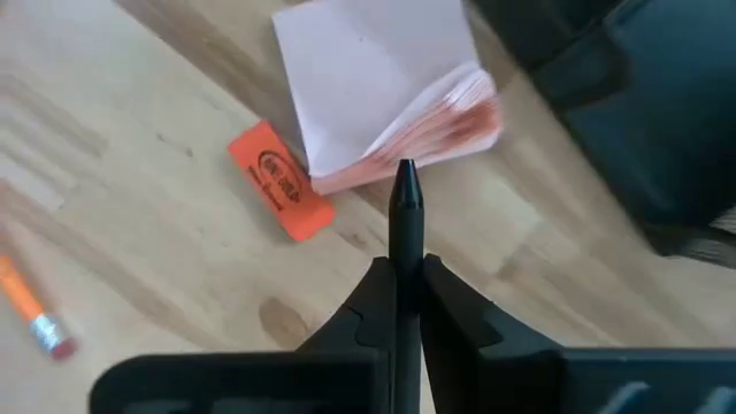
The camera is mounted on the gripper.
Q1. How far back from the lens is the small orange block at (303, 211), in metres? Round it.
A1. I'd say 0.15 metres.

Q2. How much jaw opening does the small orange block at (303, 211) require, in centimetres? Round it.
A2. I'd say 2 centimetres.

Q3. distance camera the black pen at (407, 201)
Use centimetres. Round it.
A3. Around 10 centimetres.

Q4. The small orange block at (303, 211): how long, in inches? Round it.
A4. Roughly 2 inches at its longest.

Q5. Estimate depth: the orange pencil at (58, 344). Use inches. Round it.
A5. Roughly 6 inches.

